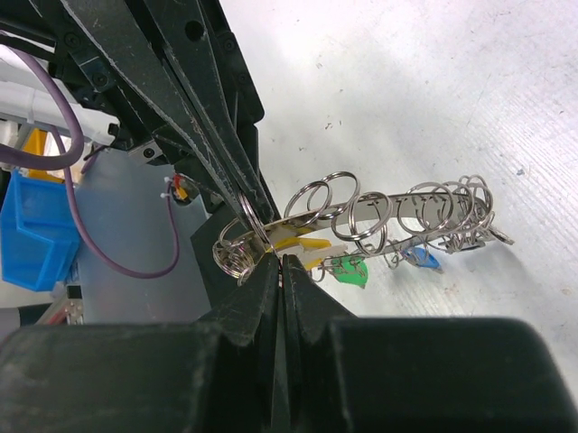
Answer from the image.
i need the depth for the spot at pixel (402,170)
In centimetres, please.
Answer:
Maybe 34 cm.
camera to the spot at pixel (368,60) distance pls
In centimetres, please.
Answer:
About 39 cm from the camera.
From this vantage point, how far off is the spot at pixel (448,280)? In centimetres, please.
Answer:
About 30 cm.
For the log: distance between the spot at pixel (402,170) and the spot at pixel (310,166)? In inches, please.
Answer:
Just about 4 in.
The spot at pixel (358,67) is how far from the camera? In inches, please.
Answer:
Roughly 16 in from the viewpoint.
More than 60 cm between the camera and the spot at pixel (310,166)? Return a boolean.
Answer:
False
